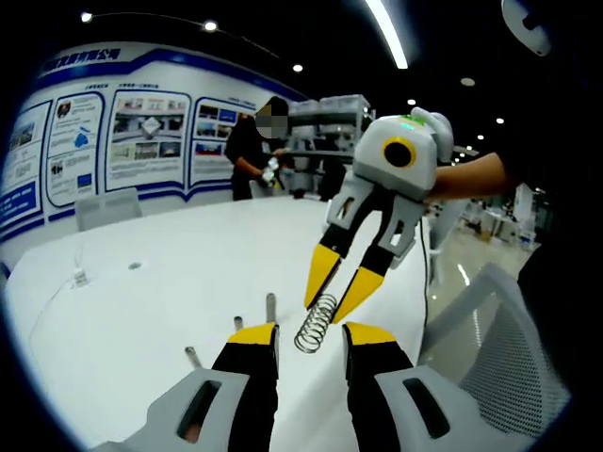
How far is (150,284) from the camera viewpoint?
31.7 cm

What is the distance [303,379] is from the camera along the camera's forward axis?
7.76 inches

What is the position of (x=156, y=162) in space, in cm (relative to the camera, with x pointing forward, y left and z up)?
(155.9, 157.2, 70.9)

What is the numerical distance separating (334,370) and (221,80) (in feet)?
9.300

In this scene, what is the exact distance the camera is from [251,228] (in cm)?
75.4

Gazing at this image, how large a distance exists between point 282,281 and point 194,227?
0.494 meters

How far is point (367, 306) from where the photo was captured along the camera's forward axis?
35.1cm

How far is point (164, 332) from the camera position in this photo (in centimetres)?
21.9

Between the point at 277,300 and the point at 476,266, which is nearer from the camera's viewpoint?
the point at 277,300

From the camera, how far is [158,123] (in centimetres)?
141.6

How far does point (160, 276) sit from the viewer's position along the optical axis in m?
0.355

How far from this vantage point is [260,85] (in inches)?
90.53

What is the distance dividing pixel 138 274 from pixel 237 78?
273.6 cm

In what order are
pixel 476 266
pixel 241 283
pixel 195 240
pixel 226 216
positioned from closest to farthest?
pixel 241 283 < pixel 195 240 < pixel 226 216 < pixel 476 266

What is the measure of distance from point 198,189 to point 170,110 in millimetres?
1023

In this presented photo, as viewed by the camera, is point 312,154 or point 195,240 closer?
point 195,240

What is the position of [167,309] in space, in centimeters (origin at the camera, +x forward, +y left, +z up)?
(26.8, 24.7, -13.9)

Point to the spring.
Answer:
(315, 324)
